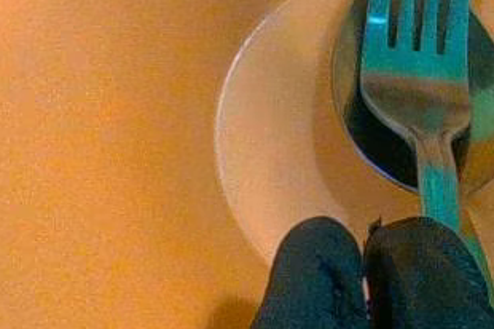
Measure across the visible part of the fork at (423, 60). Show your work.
Real size ≈ 2.5 cm
Endpoints: (361, 59), (468, 61)
Size in the image = √((468 − 361)² + (61 − 59)²) = 107 px
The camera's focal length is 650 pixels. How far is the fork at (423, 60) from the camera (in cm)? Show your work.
Depth = focal length × real size / size in the image = 650 × 2.5 / 107 = 15.2 cm
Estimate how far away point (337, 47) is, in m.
0.15
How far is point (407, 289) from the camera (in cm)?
7.5
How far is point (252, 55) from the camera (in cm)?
15.0
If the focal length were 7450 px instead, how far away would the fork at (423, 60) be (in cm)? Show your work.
Depth = focal length × real size / size in the image = 7450 × 2.5 / 107 = 174.1 cm
